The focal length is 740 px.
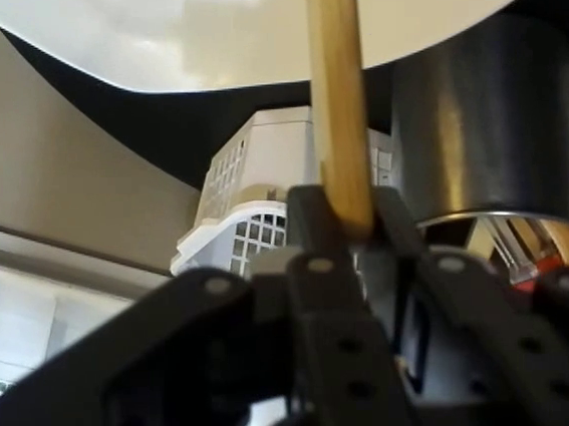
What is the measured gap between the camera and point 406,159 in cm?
48.5

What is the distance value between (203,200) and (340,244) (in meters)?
0.53

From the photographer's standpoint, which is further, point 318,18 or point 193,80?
point 193,80

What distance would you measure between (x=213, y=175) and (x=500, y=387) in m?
0.58

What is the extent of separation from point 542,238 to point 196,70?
0.27 metres

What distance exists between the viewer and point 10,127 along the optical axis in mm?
725

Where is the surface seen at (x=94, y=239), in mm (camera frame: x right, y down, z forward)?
(-197, 27, 749)

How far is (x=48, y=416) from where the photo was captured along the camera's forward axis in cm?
9.0

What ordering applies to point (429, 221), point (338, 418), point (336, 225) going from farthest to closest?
point (429, 221) → point (336, 225) → point (338, 418)

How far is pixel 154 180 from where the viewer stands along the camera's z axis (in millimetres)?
779

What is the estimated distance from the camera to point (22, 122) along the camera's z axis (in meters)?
0.73

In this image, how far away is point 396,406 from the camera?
8.9 cm

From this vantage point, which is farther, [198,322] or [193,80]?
[193,80]

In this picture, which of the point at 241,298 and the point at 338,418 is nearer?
the point at 338,418

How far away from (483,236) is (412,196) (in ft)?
0.29

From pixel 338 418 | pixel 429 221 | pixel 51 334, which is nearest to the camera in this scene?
pixel 338 418

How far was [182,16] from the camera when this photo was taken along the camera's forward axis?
343mm

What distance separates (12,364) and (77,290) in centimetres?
15.4

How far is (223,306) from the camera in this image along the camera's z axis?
116 millimetres

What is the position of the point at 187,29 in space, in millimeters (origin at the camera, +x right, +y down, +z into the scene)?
(-46, -87, 343)

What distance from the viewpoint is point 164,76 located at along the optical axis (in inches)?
13.46

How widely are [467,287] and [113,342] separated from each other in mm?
58

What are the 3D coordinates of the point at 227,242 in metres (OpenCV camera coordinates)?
(-0.057, 0.028, 0.716)
